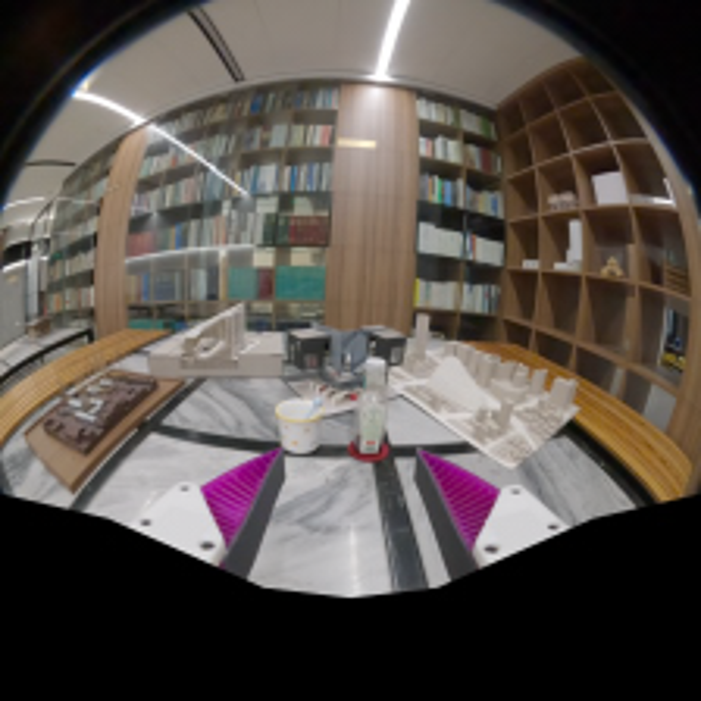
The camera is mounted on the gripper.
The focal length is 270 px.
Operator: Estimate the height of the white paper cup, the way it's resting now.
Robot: About 3.5 in.
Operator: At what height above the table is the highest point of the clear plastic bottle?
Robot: About 8.0 in.
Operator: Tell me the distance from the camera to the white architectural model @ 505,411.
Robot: About 24.3 in.
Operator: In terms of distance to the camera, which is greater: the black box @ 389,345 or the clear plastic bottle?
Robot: The black box.
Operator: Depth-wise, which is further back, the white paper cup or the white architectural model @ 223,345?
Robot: The white architectural model.
